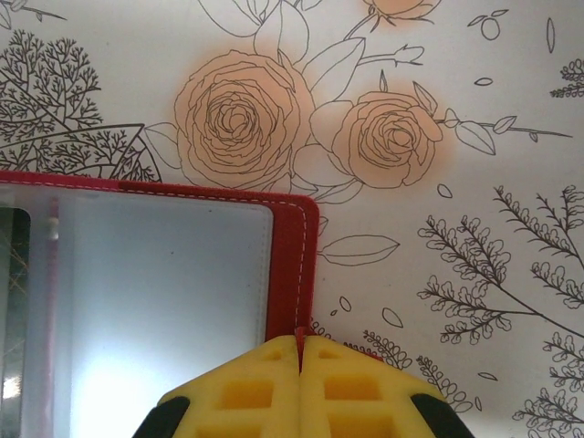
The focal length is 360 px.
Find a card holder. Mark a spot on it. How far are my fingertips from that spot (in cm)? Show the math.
Where the fingertips would meet: at (299, 354), depth ~ 9.3 cm
Card holder: at (157, 282), depth ~ 10.0 cm
Forward = object depth - fingertip depth = 10.0 - 9.3 = 0.7 cm
Right of the fingertips ~ -4.0 cm
Down from the fingertips ~ -1.8 cm
Total distance = sqrt(forward**2 + right**2 + down**2) = sqrt(0.7**2 + (-4.0)**2 + (-1.8)**2) = 4.4 cm
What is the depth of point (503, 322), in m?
0.094
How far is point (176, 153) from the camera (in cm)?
10.3
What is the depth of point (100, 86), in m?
0.106
